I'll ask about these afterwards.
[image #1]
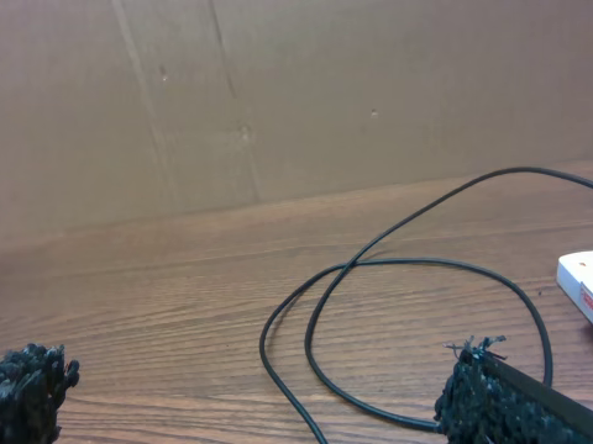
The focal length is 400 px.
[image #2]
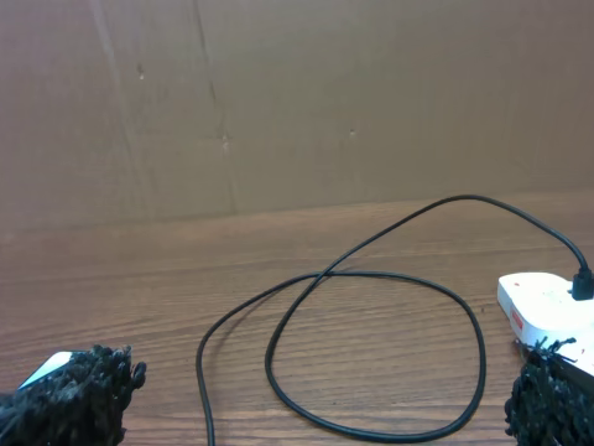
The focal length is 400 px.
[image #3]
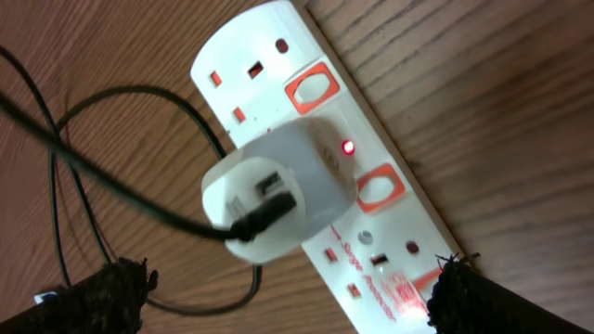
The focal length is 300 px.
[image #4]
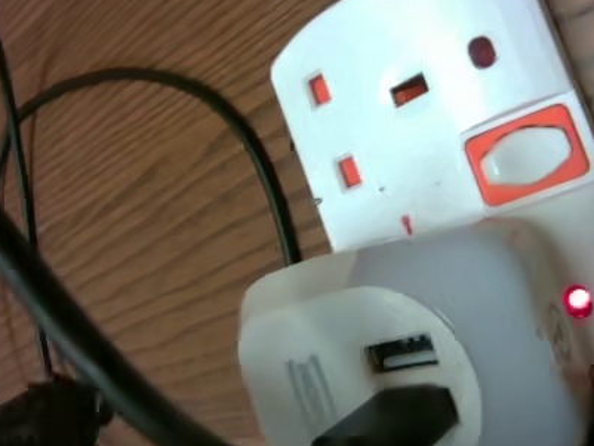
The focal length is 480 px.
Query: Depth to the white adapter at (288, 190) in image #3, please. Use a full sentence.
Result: The white adapter at (288, 190) in image #3 has a depth from the camera of 4.5 in.
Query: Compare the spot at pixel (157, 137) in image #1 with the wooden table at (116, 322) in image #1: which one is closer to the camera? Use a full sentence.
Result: Of the spot at pixel (157, 137) in image #1 and the wooden table at (116, 322) in image #1, nearest the camera position is the wooden table at (116, 322) in image #1.
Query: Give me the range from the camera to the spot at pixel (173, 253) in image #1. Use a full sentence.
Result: Along the camera's viewing axis, the spot at pixel (173, 253) in image #1 is 21.7 in out.
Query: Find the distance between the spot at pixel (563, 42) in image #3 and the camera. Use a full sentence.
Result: The spot at pixel (563, 42) in image #3 has a depth from the camera of 4.5 in.
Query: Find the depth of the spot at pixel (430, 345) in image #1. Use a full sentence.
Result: The z-distance from the camera to the spot at pixel (430, 345) in image #1 is 12.9 in.
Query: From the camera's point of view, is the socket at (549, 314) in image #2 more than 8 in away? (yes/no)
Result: yes
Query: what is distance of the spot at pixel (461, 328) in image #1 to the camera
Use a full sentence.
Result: The distance between the lens and the spot at pixel (461, 328) in image #1 is 13.4 in.
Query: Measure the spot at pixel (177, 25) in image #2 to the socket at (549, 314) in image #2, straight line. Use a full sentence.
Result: The segment joining the spot at pixel (177, 25) in image #2 and the socket at (549, 314) in image #2 has a length of 21.7 in.
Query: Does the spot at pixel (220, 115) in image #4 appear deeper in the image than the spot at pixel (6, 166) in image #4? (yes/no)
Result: no
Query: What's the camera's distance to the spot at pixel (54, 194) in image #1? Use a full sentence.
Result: Seen from the camera, the spot at pixel (54, 194) in image #1 lies at a depth of 27.1 in.
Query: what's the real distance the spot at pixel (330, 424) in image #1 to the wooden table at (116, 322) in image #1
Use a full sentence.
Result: In the real scene, the spot at pixel (330, 424) in image #1 and the wooden table at (116, 322) in image #1 are separated by 10.7 in, point to point.
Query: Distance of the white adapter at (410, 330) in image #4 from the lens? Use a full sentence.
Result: Measured from the camera, the white adapter at (410, 330) in image #4 is 3.1 in away.
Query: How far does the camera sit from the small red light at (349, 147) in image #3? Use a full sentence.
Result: Looking through the camera, the small red light at (349, 147) in image #3 is about 5.4 in away.
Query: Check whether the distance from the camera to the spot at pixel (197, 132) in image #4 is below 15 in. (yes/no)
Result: yes
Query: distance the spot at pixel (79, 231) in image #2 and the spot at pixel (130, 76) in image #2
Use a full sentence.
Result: The straight-line distance between the spot at pixel (79, 231) in image #2 and the spot at pixel (130, 76) in image #2 is 10.6 in.
